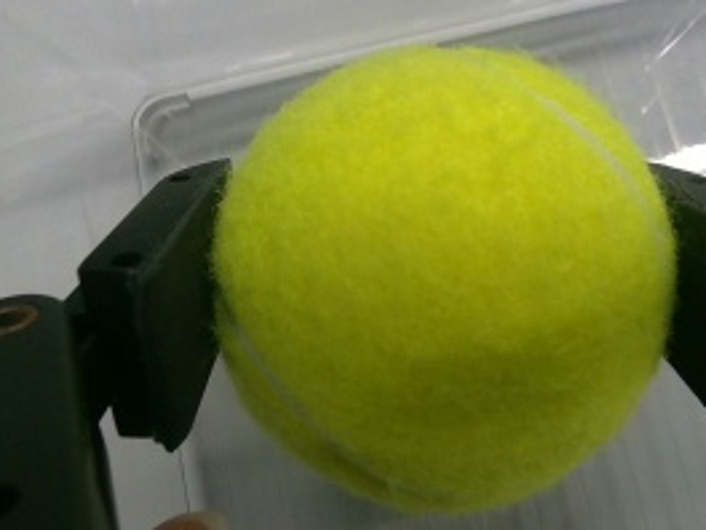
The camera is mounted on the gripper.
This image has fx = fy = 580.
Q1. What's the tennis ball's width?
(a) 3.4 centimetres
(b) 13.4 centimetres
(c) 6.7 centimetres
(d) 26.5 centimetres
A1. c

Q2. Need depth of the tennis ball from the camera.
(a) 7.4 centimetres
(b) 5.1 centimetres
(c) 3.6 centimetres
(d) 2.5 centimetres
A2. a

